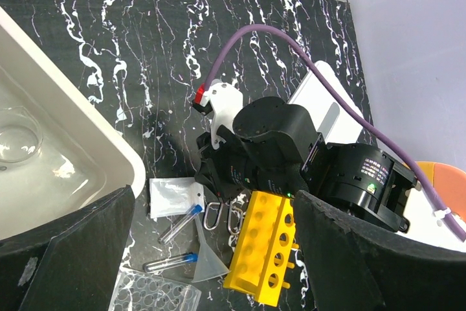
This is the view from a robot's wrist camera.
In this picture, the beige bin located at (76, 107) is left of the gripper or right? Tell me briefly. To line up with the beige bin located at (76, 107), the gripper must shift left.
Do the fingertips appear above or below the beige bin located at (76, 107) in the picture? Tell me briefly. The fingertips appear below the beige bin located at (76, 107) in the picture.
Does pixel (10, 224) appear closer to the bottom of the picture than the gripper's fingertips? Yes.
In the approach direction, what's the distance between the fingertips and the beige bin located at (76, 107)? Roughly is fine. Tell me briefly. The axial distance from the jaws to the beige bin located at (76, 107) is 12 centimeters.
